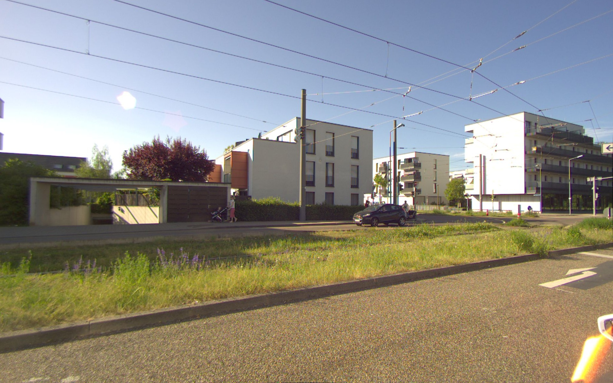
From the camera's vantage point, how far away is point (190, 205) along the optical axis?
68.3 feet

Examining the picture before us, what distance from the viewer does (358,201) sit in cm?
3309

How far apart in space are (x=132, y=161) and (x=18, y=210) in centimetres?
1236

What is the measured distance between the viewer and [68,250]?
28.3ft

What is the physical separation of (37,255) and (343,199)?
26.4 m

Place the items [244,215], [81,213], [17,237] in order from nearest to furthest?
[17,237]
[244,215]
[81,213]

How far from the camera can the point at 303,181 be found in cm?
2942

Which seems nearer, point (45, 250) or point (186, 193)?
point (45, 250)

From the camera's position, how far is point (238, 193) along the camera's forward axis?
26169mm

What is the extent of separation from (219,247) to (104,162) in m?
51.1

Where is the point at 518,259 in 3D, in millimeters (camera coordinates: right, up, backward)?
(4984, -1500, -7477)

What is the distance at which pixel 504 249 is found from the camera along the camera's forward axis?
810 centimetres

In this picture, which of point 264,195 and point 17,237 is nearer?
point 17,237

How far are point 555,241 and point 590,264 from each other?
105 inches

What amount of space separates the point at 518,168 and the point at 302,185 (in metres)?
46.2

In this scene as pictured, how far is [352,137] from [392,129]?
4.64m

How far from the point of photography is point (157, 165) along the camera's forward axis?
26.4m

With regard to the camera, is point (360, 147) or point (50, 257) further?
point (360, 147)

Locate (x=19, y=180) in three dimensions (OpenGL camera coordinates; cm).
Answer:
(-1654, 71, -1797)

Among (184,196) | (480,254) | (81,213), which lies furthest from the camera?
(81,213)

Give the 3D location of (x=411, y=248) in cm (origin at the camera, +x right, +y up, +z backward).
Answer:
(283, -144, -868)

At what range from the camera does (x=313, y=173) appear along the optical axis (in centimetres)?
3011

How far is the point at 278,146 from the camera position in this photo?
28.2 metres
